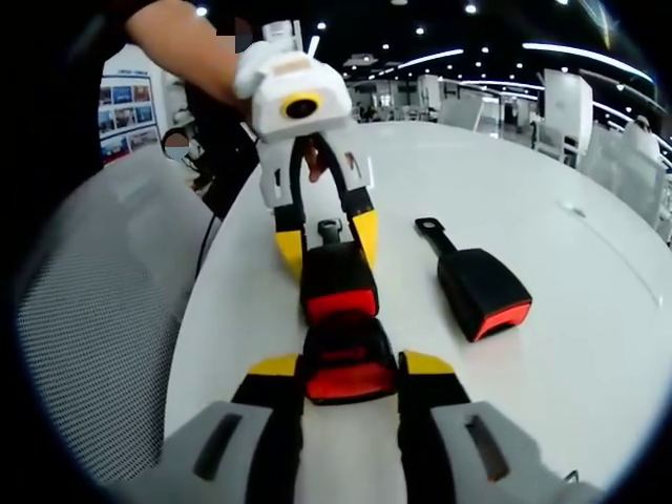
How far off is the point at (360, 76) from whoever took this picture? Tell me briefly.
Somewhere near 4.627 meters.
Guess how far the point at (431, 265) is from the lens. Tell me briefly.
0.187 meters.
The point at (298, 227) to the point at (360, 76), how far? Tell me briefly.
Close to 6.744 meters.
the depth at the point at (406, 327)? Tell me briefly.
Roughly 0.142 meters.
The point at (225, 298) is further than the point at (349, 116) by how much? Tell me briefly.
The gap is 0.048 meters.
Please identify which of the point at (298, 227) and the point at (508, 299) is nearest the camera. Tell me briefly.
the point at (508, 299)
